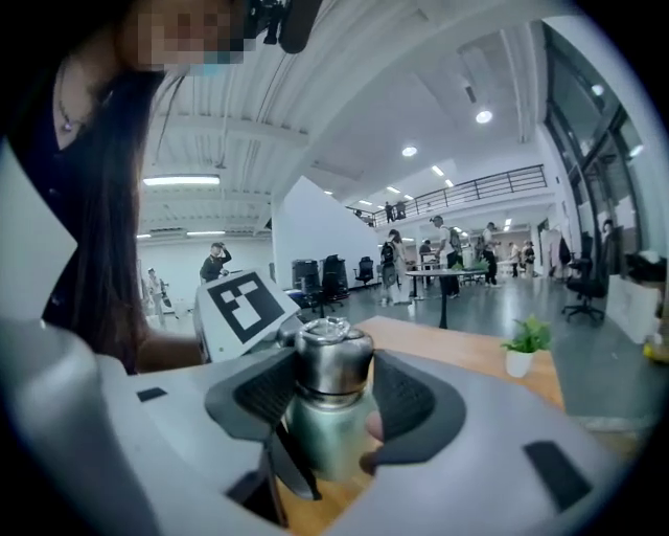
Is the spot at pixel (452,286) nearer than 200 centimeters to the camera or not? Reply YES or NO.

NO

Is the silver lid near (332,360) nearer than 4 centimeters to the camera or not? Reply YES or NO.

NO

Is the spot at pixel (454,292) nearer than 100 centimeters to the camera or not? Reply YES or NO.

NO

